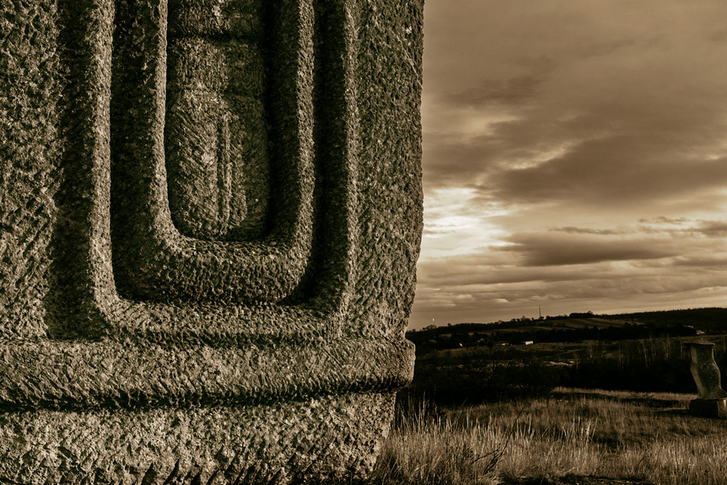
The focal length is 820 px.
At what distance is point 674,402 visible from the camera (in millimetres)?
18285

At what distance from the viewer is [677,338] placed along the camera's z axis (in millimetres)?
36288

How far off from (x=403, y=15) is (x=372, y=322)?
1.58 m

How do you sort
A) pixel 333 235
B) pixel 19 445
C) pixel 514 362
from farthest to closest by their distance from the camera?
pixel 514 362 → pixel 333 235 → pixel 19 445

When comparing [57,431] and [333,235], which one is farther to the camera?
[333,235]

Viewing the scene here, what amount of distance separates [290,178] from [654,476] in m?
2.88

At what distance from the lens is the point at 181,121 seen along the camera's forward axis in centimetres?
375

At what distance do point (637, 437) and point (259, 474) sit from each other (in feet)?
33.9

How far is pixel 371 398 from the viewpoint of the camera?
3931 millimetres

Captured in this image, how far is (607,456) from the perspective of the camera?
6246mm

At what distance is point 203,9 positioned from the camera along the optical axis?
3861mm

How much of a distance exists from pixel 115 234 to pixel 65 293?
0.32m

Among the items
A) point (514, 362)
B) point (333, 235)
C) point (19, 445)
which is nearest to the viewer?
point (19, 445)

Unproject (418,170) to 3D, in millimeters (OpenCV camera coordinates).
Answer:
(284, -368, 4143)

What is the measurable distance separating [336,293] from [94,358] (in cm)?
107

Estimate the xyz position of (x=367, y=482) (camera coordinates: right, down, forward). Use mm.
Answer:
(26, 1093, 3904)

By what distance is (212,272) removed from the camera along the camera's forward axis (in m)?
3.64

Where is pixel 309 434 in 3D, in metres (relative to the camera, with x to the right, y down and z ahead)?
(-0.23, 0.84, 3.76)

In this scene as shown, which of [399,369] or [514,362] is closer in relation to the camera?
[399,369]

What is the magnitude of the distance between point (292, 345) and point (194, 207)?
0.76m

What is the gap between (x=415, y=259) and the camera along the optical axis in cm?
410

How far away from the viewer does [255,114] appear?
3.88 meters
